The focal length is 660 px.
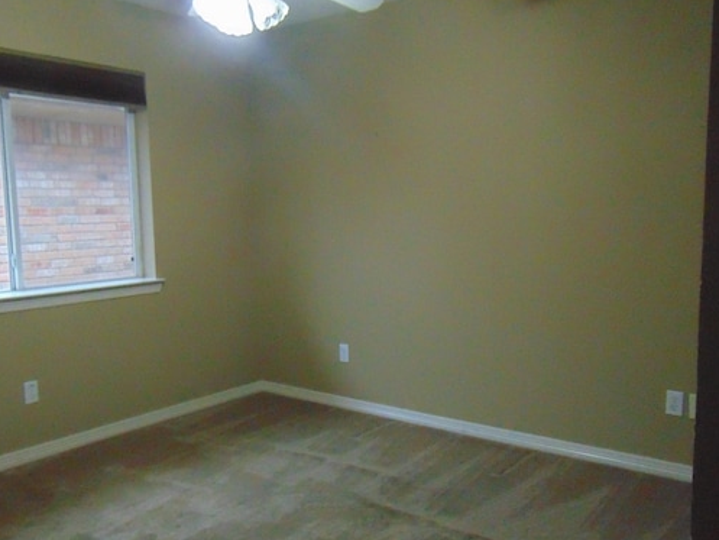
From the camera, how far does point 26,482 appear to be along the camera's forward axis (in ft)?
10.1

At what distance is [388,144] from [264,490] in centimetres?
206

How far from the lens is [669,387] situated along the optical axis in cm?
311

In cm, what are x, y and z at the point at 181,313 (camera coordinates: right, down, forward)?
(-113, 28, 412)

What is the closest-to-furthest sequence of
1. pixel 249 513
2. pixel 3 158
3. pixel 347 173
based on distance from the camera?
pixel 249 513 < pixel 3 158 < pixel 347 173

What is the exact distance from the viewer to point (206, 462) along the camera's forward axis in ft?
11.0

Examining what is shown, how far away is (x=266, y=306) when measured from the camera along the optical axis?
14.9 feet

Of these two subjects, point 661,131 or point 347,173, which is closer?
point 661,131

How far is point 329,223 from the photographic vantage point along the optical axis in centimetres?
419

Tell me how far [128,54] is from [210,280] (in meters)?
1.44

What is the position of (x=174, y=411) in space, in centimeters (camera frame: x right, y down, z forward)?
(-116, 89, 406)

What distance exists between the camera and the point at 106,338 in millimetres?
3709

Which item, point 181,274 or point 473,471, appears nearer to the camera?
point 473,471

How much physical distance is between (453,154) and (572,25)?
0.85 m

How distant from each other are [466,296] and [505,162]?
2.47ft

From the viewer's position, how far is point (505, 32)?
343 centimetres

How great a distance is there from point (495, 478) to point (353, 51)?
254 cm

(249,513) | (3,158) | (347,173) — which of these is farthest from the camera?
(347,173)

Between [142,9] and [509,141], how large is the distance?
2.21 m

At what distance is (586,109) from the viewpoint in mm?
3222

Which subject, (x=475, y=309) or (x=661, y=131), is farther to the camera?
(x=475, y=309)

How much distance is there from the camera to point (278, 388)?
4.55 metres

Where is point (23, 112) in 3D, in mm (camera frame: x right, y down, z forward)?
(-1748, -820, 3400)
